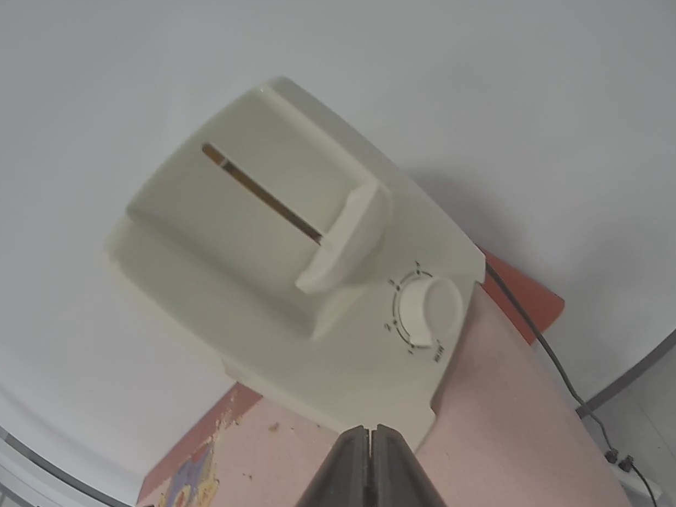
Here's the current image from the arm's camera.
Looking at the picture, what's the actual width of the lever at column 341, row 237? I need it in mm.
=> ~19 mm
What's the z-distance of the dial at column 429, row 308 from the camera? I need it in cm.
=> ~11.9 cm
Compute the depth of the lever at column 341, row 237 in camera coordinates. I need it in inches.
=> ~4.1 in
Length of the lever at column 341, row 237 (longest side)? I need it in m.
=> ~0.050 m
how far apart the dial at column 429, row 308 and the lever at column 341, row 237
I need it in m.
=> ~0.047 m
